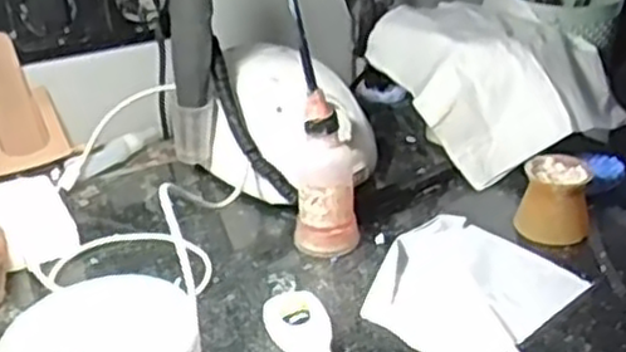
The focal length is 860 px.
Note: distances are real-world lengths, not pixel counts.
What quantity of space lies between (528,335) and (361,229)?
0.14 metres

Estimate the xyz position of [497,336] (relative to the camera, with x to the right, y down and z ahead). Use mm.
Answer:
(107, 93, 492)

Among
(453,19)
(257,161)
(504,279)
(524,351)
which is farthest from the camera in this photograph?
(453,19)

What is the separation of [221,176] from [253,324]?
0.17 meters

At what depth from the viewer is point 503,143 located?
640 mm

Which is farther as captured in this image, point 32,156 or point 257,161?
point 32,156

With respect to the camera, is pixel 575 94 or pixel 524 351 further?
pixel 575 94

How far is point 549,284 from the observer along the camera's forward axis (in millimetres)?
540

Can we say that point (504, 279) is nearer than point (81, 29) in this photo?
Yes

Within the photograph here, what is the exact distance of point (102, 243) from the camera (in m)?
0.59

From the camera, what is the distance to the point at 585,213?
57.6 cm

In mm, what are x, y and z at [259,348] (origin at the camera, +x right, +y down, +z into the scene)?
(-31, 101, 498)

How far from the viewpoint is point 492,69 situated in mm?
636

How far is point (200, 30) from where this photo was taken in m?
0.58

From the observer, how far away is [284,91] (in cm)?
62.4

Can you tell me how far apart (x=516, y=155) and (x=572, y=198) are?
0.246ft

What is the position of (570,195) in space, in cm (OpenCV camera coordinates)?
(17.3, 1.3, 57.0)

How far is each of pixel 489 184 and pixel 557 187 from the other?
8.5 centimetres

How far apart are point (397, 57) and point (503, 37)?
0.09 meters

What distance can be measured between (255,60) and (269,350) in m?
0.25

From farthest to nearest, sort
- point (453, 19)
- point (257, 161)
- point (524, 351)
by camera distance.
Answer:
point (453, 19)
point (257, 161)
point (524, 351)

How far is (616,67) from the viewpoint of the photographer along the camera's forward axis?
695mm

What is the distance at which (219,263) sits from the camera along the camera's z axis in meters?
0.58
